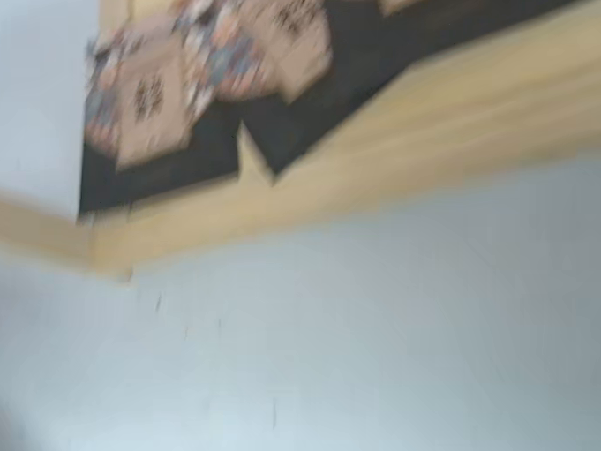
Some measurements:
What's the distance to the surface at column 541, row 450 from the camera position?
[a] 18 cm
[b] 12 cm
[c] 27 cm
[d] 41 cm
a
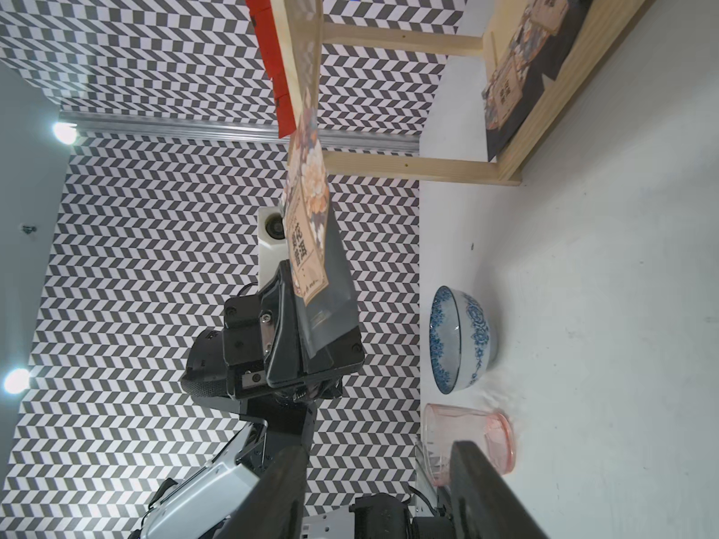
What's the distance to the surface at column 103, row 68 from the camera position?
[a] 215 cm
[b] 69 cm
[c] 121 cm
b
